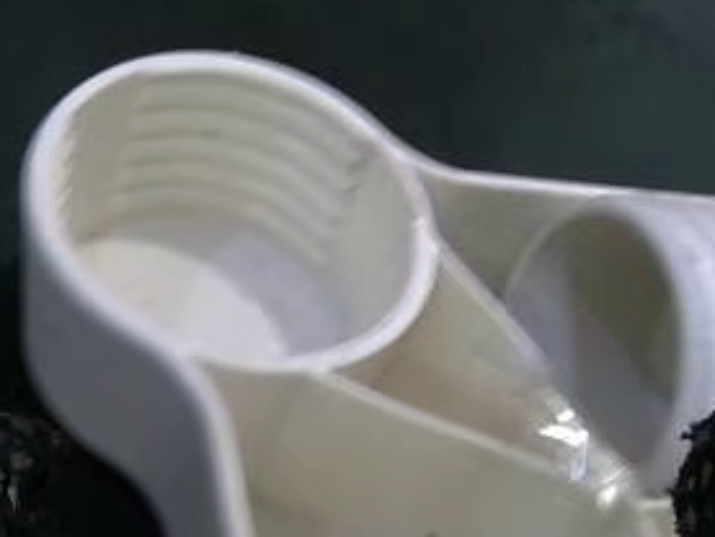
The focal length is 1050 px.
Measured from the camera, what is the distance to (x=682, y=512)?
0.10m

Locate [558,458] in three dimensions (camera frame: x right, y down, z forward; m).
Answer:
(0.028, 0.027, 0.149)

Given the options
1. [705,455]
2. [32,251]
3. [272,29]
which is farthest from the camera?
[272,29]

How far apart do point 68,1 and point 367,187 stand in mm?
71

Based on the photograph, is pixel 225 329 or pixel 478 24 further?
pixel 478 24

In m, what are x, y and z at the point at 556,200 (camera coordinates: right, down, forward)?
(0.034, -0.011, 0.187)

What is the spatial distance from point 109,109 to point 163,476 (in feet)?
0.18

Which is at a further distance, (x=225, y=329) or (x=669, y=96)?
(x=669, y=96)

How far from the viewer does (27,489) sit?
0.09 meters

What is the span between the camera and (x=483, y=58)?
23.1 cm

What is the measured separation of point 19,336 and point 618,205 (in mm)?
95

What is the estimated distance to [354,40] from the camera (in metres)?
0.22

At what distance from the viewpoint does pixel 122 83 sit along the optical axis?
0.16 metres

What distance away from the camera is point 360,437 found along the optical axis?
0.473ft

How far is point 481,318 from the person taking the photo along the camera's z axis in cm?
17.5

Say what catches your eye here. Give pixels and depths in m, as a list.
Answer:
- empty threaded socket [205,215]: 0.176 m

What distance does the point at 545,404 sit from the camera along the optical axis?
15.8 cm

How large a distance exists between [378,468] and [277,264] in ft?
0.15
